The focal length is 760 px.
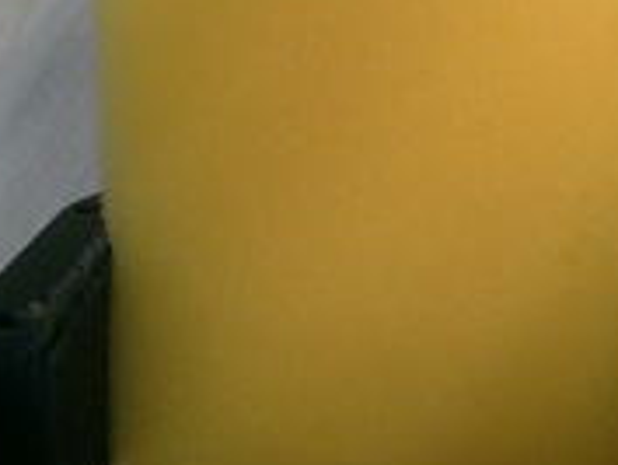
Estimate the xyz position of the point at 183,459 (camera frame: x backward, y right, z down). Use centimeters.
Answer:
(-8.0, -1.3, 2.3)

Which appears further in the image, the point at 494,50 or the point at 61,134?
the point at 61,134

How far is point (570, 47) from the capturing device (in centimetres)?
7.2

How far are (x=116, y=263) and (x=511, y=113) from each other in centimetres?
4.4

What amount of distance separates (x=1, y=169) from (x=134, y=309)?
0.065 meters

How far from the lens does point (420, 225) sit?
7.4 cm

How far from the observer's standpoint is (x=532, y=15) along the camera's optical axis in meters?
0.072

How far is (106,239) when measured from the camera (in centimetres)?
8.4

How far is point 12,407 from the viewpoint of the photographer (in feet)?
0.226

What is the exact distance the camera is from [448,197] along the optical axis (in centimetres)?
7.4

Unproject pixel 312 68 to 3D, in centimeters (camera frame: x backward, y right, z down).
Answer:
(-7.3, 0.0, -1.6)

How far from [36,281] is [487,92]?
1.87 inches

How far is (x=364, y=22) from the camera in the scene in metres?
0.073

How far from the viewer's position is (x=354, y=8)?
0.238 ft

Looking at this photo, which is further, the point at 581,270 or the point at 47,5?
the point at 47,5

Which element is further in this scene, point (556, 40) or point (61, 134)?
point (61, 134)

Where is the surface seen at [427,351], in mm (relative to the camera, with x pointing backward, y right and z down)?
(-75, 12, 12)

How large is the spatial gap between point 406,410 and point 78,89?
0.088 metres

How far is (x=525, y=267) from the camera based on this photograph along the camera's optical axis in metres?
0.074

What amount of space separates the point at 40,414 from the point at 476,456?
0.136ft
